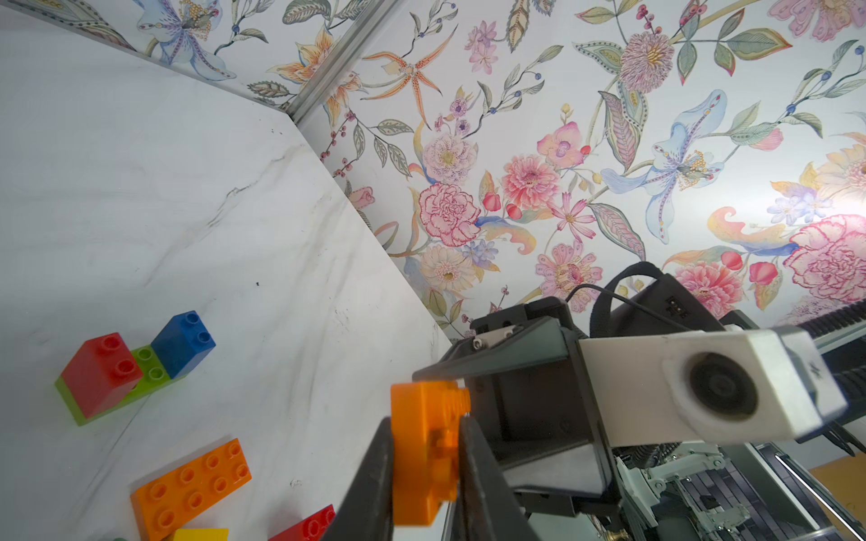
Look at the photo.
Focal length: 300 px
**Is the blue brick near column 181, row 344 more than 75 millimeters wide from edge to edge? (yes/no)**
no

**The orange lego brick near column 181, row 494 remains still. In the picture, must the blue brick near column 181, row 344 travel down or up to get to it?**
down

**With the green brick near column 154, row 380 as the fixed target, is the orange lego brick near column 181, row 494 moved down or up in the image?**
up

